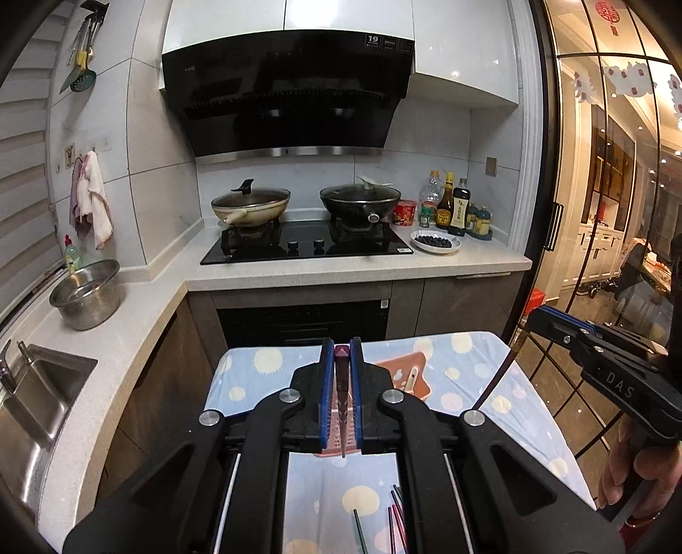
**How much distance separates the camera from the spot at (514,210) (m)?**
0.949 m

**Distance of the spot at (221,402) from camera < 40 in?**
Yep

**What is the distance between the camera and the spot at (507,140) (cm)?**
91.2 cm

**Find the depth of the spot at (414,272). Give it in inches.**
32.7 in

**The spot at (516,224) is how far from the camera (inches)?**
37.4 in

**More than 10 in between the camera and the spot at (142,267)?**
Yep

